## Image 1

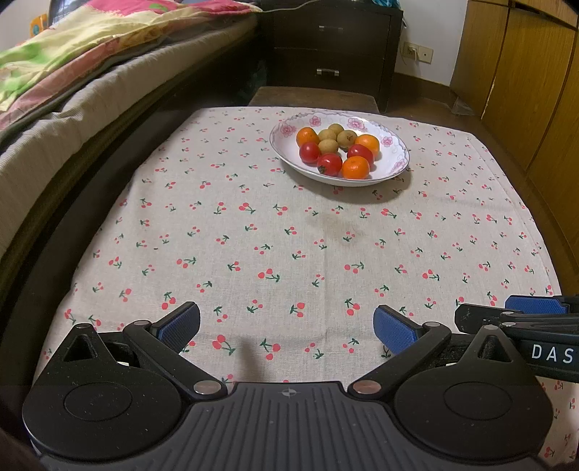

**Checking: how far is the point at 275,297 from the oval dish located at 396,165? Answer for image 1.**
It's about 23.1 cm.

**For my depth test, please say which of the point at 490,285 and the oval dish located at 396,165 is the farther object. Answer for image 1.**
The oval dish located at 396,165 is further away.

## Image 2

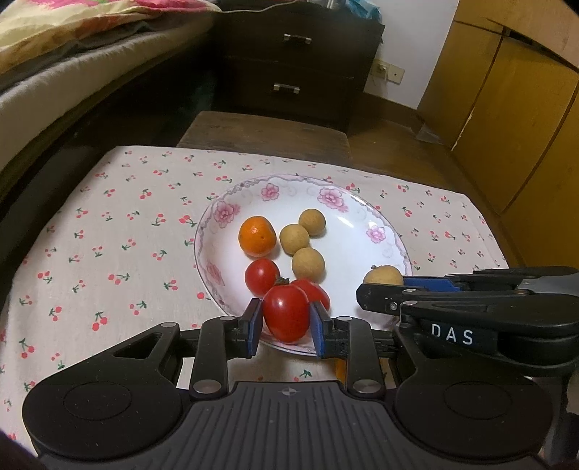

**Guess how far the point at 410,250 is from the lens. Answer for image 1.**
About 26.5 cm from the camera.

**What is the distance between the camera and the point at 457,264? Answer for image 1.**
Depth: 25.3 cm.

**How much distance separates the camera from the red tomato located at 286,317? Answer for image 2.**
About 14.2 cm.

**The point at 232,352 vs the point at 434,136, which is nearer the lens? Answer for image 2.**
I'd say the point at 232,352.

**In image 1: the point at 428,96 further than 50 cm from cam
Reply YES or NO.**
YES

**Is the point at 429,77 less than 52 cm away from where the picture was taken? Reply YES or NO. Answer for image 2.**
NO

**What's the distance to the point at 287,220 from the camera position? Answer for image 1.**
Roughly 28.7 cm.

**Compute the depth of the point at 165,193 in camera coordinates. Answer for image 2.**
Roughly 27.6 cm from the viewpoint.

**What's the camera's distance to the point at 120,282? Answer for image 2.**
I'd say 19.4 cm.

